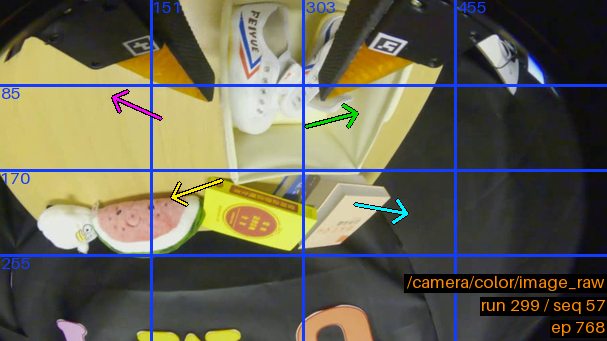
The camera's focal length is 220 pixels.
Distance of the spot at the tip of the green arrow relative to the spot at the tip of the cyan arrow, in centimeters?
76.6 centimeters

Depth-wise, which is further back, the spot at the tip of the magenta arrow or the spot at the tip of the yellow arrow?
the spot at the tip of the yellow arrow

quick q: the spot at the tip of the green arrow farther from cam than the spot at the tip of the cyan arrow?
no

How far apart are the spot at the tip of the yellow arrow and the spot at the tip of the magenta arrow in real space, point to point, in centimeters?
32.0 centimeters

